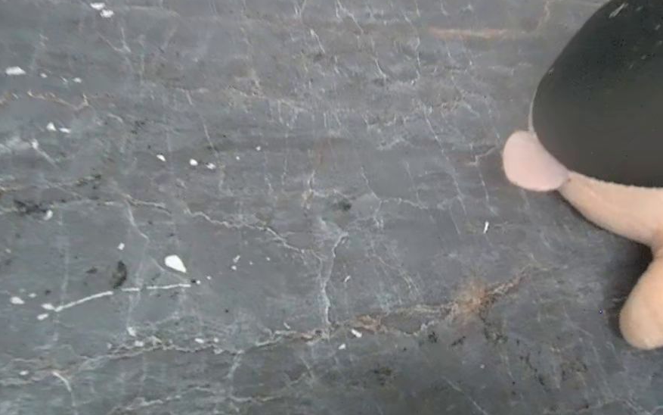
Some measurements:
<question>The spot at [352, 188]: less than 40 cm from camera? Answer yes or no.</question>
<answer>yes</answer>
<question>Checking: how far is the spot at [460, 332] from my camera right now (centimetres)?</question>
<answer>20.3 cm</answer>
<question>Relative to the camera, is the spot at [432, 170] nearer than the spot at [292, 322]? Answer yes or no.</question>
<answer>no</answer>
<question>What's the camera's distance to the spot at [144, 248] (centimetres)?</question>
<answer>21.6 cm</answer>
<question>Give the depth of the spot at [215, 153] relative to the camera. Measure in centimetres.</question>
<answer>24.1 cm</answer>
<question>Tell me the distance between the camera and the spot at [181, 48]. Measure in centimetres.</question>
<answer>27.3 cm</answer>
